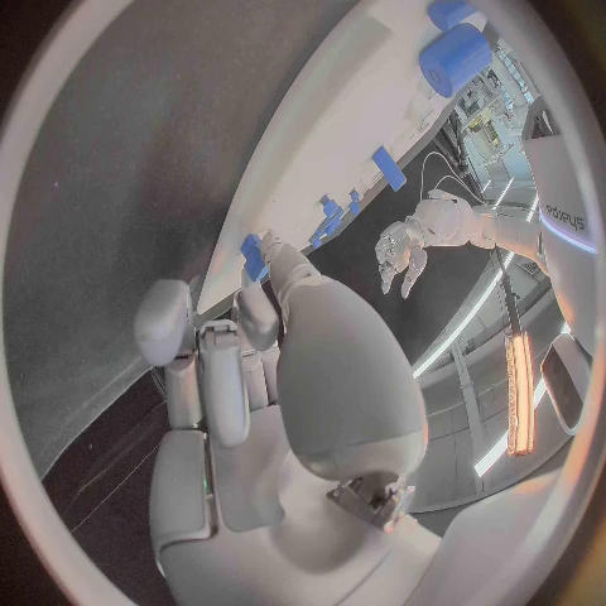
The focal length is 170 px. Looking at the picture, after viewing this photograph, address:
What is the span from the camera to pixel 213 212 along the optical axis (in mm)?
87

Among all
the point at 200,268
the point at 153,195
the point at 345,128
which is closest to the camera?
the point at 153,195

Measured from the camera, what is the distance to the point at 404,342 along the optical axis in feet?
4.02

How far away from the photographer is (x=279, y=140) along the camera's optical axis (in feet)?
0.22

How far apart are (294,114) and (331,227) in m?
0.24

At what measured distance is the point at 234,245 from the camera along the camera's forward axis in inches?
4.77

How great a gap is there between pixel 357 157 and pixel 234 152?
0.355 feet

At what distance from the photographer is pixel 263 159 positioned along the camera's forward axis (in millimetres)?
74

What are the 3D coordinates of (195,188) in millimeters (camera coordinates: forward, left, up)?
(63, 47, 42)

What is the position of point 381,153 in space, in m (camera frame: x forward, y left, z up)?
(0.129, -0.082, 0.115)

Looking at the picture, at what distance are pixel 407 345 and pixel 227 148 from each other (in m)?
1.54

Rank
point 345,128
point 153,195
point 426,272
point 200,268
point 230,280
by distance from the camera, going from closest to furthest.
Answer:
point 153,195
point 345,128
point 200,268
point 230,280
point 426,272

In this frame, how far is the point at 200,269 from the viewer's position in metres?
0.12

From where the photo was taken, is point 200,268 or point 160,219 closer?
point 160,219

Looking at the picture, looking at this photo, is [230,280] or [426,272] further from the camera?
[426,272]

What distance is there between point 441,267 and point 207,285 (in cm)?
156.4

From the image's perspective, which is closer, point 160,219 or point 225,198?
point 160,219

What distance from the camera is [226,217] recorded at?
0.10 metres

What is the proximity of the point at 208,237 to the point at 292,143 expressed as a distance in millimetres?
70

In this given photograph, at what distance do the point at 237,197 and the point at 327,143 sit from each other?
56mm

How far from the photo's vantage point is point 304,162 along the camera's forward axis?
0.259 ft

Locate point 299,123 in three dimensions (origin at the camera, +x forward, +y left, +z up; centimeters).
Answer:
(6.0, -0.1, 6.4)

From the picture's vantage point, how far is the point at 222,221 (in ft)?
0.33
